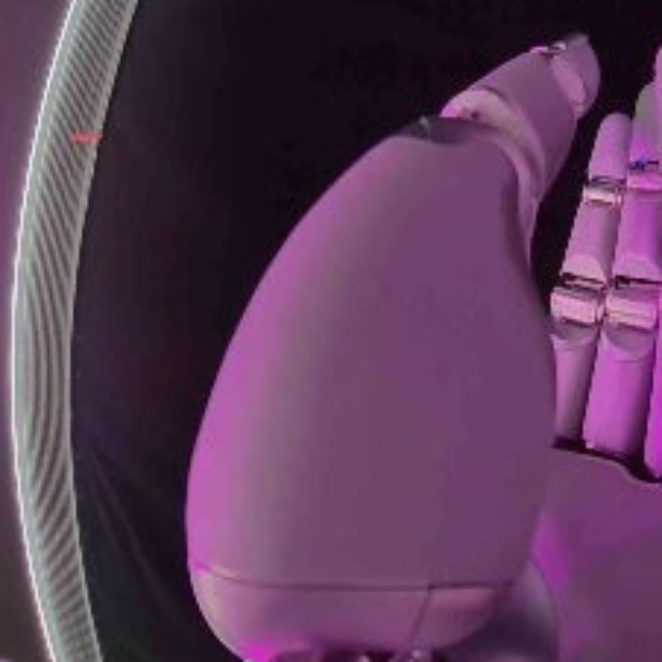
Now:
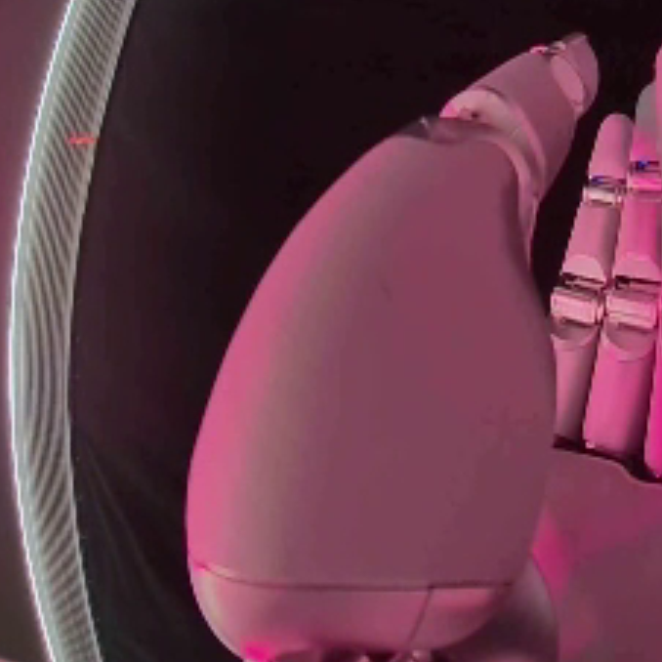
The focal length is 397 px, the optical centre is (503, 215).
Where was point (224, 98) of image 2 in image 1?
[225, 97]
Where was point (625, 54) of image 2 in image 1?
[625, 54]
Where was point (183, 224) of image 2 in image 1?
[183, 223]
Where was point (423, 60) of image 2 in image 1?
[424, 60]
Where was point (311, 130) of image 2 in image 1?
[312, 130]
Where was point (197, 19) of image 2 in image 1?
[198, 18]
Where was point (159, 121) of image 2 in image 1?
[160, 120]
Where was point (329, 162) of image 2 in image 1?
[330, 162]
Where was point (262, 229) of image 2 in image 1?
[262, 229]
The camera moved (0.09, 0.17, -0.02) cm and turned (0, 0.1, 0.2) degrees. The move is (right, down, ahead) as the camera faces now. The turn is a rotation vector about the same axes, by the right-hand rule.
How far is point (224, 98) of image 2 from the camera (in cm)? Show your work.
Match in image 1: (225, 97)
Lens distortion: too large to triangulate
Depth by eye ≈ 80.6 cm
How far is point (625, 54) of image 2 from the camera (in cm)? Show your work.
Match in image 1: (625, 54)
Lens distortion: too large to triangulate
Depth by eye ≈ 64.1 cm
